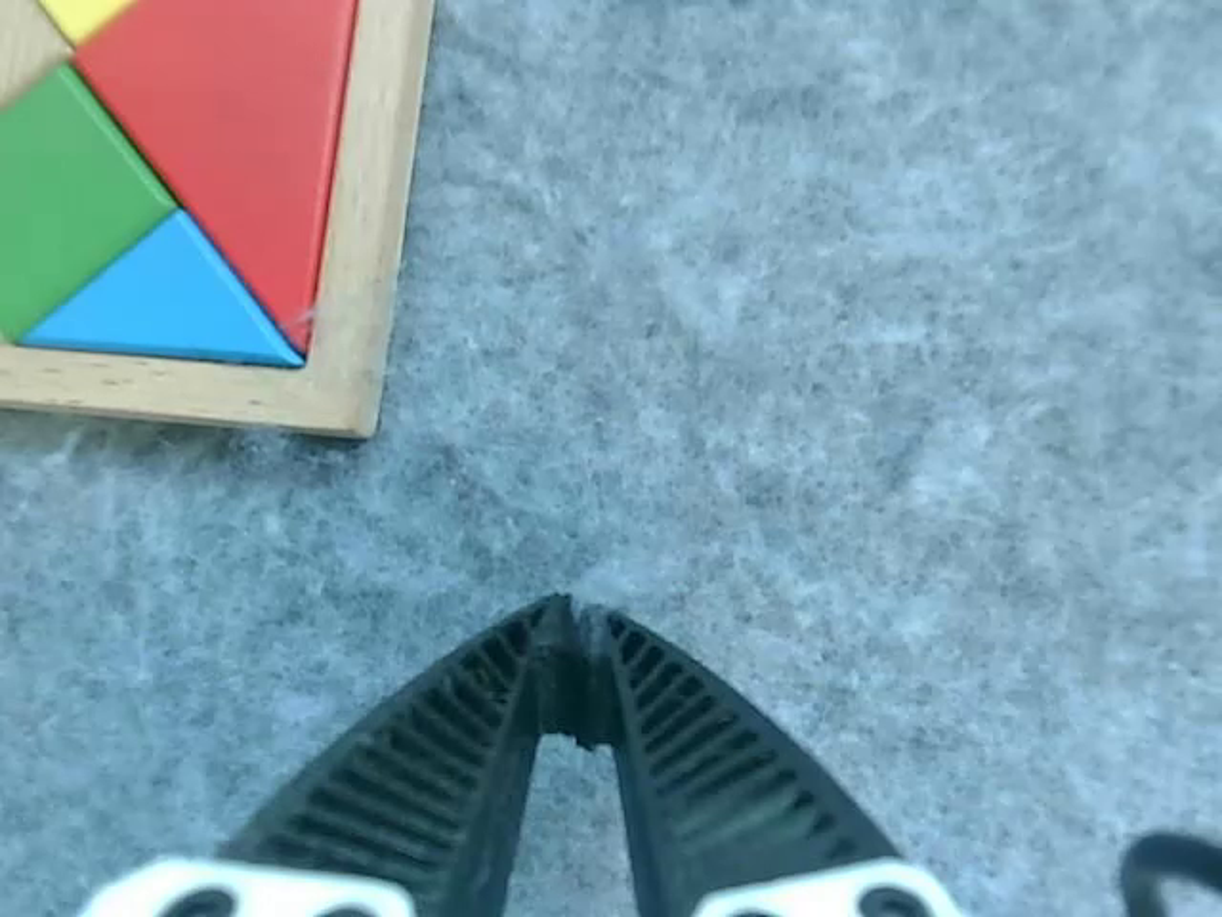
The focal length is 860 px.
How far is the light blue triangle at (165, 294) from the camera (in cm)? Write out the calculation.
Actual size ~ 2.3 cm
Opposite edges: (161, 357), (172, 214)
Size in pixels = sqrt((172 - 161)**2 + (357 - 214)**2) = 143 px
Depth = focal length * actual size / size in pixels = 860 * 2.3 / 143 = 13.8 cm
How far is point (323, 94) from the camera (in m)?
0.141
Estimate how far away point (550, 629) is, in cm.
11.5
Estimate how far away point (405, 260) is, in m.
0.146
